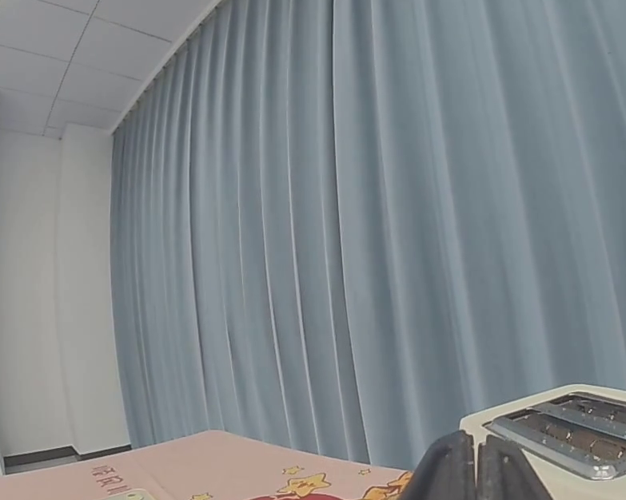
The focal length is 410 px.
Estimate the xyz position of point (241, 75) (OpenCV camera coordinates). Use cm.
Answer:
(-39.5, -85.1, 206.5)

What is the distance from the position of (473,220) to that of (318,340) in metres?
0.726

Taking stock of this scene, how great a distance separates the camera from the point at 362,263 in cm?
133.0

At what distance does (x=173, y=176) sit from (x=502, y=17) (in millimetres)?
2220

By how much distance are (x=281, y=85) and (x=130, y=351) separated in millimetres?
2599

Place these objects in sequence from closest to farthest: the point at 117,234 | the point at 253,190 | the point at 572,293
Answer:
the point at 572,293 < the point at 253,190 < the point at 117,234

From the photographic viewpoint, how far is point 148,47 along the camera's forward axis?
290.2 centimetres

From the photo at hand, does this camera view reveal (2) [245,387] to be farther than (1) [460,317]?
Yes

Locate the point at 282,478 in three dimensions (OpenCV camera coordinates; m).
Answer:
(-0.070, 0.375, 0.674)

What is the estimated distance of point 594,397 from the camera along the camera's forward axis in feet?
0.889

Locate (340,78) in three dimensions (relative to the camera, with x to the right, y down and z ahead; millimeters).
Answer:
(74, -609, 1447)

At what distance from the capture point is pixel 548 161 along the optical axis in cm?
87.5

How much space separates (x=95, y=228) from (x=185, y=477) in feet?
11.904

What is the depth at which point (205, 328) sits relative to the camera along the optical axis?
2.274m

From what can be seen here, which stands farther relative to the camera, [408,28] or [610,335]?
[408,28]

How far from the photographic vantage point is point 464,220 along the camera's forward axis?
3.461ft

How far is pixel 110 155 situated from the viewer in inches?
159.96

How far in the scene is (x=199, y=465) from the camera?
80.3 centimetres

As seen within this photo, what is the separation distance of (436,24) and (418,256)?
2.382 feet

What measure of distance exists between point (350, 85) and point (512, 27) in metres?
0.610

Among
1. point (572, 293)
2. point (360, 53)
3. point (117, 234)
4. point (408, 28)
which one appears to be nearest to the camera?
point (572, 293)

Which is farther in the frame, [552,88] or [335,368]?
[335,368]

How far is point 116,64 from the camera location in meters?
3.064
